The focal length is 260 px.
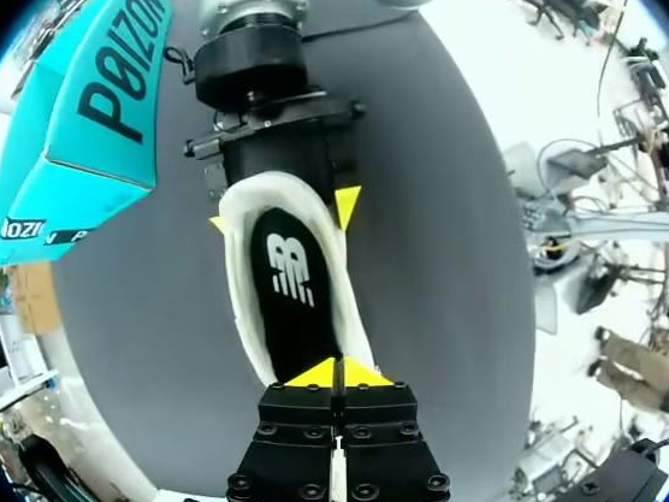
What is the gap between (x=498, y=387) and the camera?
0.237 metres

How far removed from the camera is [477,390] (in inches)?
9.30

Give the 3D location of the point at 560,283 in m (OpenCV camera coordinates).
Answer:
(0.861, 0.111, 0.680)

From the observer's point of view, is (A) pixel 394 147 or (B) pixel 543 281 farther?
(B) pixel 543 281

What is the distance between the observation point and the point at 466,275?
0.235m

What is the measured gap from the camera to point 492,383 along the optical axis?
23.7cm

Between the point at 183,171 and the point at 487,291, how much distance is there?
13.89 inches

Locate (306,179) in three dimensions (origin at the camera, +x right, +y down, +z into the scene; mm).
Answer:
(-27, -67, 232)

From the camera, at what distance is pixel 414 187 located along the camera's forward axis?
0.234m

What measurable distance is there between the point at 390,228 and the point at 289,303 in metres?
0.115

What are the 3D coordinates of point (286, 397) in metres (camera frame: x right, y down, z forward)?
(-0.017, 0.052, 0.079)

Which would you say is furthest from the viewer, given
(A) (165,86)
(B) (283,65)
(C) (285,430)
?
(A) (165,86)

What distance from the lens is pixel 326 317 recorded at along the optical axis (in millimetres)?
196

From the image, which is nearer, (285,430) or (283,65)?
(285,430)

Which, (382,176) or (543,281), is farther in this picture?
(543,281)

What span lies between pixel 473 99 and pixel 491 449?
1.606 feet

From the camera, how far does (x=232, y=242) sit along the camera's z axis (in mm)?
150

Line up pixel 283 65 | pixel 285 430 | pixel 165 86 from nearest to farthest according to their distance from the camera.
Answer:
pixel 285 430, pixel 283 65, pixel 165 86

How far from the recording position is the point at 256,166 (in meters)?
0.232

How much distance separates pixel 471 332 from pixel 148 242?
36.9 centimetres

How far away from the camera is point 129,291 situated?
0.230 m

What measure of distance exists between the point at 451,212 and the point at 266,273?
0.185 meters

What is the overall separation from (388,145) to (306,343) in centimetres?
19.9
